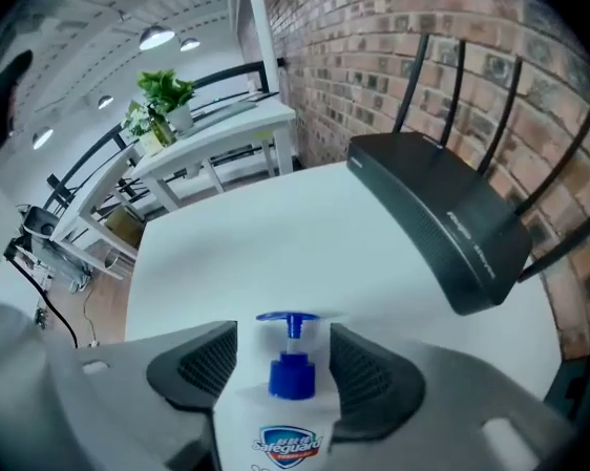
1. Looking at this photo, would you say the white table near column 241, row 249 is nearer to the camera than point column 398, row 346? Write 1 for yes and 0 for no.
0
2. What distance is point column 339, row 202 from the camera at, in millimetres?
188mm.
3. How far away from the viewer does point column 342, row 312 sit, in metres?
About 0.119m.
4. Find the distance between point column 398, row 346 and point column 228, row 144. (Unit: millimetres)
roughly 598mm
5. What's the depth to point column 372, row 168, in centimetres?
Approximately 17.2cm.
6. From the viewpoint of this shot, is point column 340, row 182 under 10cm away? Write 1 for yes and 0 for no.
0
